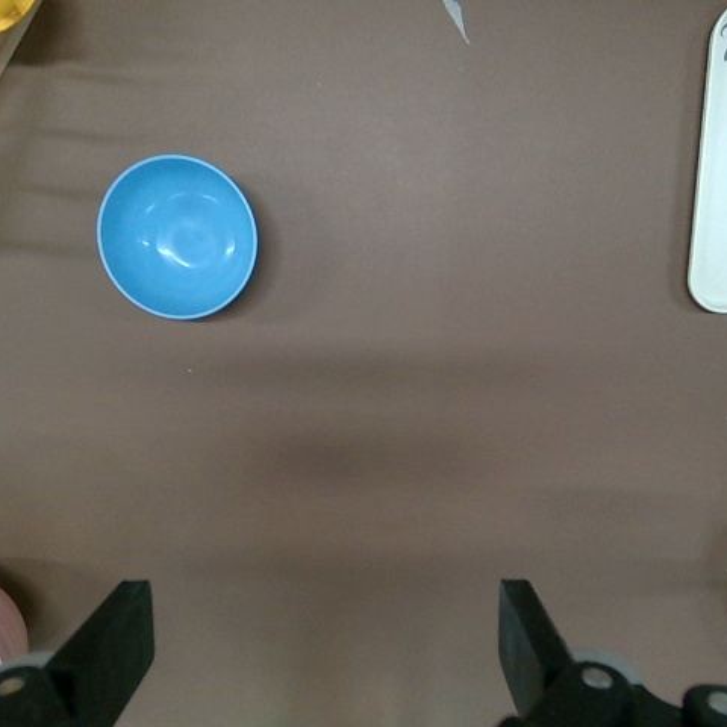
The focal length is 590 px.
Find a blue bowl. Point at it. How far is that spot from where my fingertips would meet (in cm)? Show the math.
Where the fingertips would meet: at (328, 592), depth ≈ 16.4 cm
Blue bowl: at (176, 226), depth ≈ 53.0 cm
Ahead = object depth - fingertip depth = 53.0 - 16.4 = 36.6 cm
Right of the fingertips ≈ -16.1 cm
Down from the fingertips ≈ -19.2 cm
Distance = √(ahead² + right² + down²) = √(36.6² + (-16.1)² + (-19.2)²) = 44.4 cm
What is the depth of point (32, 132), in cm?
52.8
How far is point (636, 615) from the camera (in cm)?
61.2
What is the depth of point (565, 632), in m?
0.62
